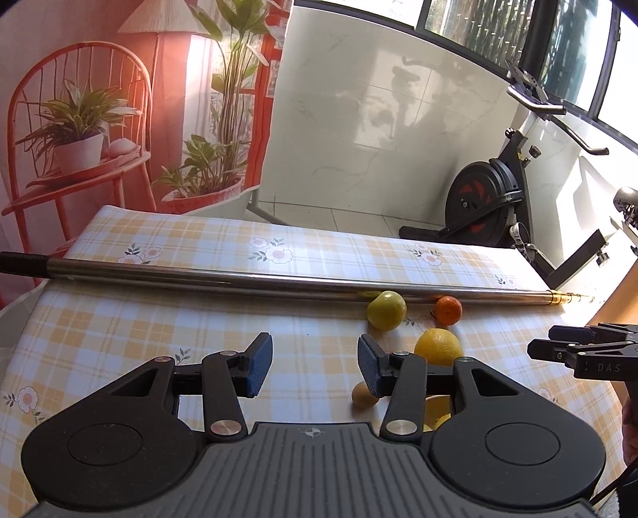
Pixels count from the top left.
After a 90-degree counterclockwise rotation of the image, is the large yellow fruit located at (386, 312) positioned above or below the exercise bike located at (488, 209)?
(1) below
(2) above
1

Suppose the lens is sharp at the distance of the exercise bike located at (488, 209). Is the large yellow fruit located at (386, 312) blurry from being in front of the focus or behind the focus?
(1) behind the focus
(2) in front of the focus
2

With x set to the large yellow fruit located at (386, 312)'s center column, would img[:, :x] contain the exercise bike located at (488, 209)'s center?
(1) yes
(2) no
2

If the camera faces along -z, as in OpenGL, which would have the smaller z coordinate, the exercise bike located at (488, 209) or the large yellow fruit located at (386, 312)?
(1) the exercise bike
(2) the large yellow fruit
1

